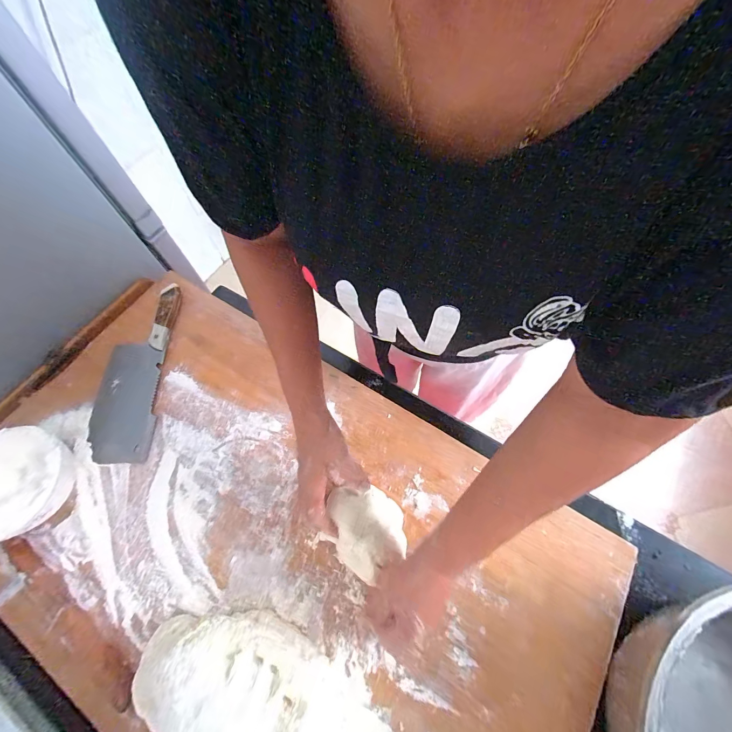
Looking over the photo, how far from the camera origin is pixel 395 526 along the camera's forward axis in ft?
1.387

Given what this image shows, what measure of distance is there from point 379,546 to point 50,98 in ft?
2.485

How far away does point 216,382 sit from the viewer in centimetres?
55.0

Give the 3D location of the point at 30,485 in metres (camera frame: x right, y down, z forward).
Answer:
(-0.429, 0.153, 0.430)

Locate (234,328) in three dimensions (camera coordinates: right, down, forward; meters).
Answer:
(-0.233, -0.066, 0.594)

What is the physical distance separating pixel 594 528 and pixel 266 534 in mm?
450

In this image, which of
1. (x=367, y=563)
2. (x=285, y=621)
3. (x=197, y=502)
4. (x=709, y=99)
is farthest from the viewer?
(x=197, y=502)

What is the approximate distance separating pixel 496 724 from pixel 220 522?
1.291 feet

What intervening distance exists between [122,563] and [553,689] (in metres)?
0.544

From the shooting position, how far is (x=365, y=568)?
0.368 metres

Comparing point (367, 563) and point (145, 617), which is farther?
point (145, 617)

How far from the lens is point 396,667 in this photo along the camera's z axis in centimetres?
39.5

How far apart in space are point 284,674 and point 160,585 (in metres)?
0.206

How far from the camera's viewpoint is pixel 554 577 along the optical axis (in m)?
0.430

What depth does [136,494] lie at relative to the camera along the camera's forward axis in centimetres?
48.5

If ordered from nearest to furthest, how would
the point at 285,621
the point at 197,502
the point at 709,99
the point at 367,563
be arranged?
the point at 709,99 < the point at 367,563 < the point at 285,621 < the point at 197,502

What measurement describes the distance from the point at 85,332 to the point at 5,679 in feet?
1.729

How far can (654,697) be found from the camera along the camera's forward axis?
0.966 ft

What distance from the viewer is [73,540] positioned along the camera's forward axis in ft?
1.528

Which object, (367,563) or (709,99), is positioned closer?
(709,99)

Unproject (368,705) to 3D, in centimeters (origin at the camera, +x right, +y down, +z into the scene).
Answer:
(0.3, 38.6, 38.2)

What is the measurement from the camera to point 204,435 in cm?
51.3
